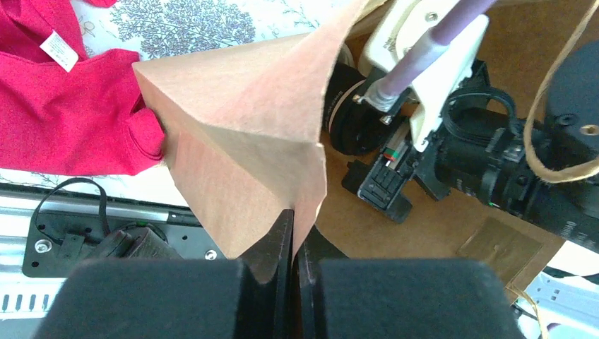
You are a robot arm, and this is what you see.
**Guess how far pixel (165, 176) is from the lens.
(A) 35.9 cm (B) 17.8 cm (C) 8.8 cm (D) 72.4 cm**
(A) 35.9 cm

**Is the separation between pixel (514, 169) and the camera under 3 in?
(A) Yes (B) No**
(B) No

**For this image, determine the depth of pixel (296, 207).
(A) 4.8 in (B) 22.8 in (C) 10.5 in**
(A) 4.8 in

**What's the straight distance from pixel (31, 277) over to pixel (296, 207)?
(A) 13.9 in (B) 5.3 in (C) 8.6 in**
(A) 13.9 in

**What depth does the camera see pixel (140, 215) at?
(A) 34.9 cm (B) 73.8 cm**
(A) 34.9 cm

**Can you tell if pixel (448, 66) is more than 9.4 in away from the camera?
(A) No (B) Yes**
(A) No

